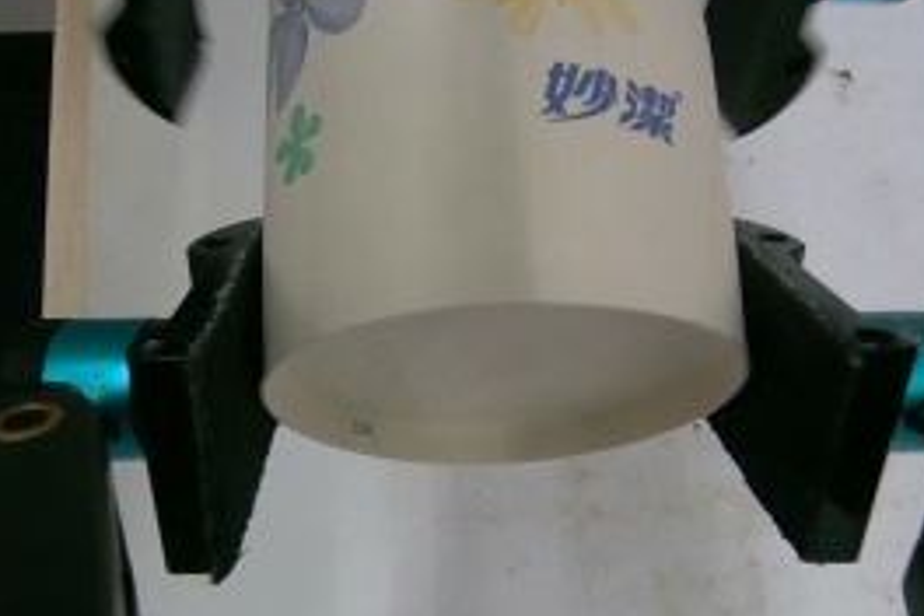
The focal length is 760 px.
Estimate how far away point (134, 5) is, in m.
0.10
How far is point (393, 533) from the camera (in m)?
0.22
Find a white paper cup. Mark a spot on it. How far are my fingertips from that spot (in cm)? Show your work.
Where the fingertips would meet: pixel (486, 358), depth ≈ 11.2 cm
White paper cup: pixel (502, 295), depth ≈ 6.8 cm
Ahead = object depth − fingertip depth = 6.8 − 11.2 = -4.4 cm
Right of the fingertips ≈ -0.2 cm
Down from the fingertips ≈ -0.8 cm
Straight-line distance = √(ahead² + right² + down²) = √((-4.4)² + (-0.2)² + (-0.8)²) = 4.5 cm
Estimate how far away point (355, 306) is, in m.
0.07
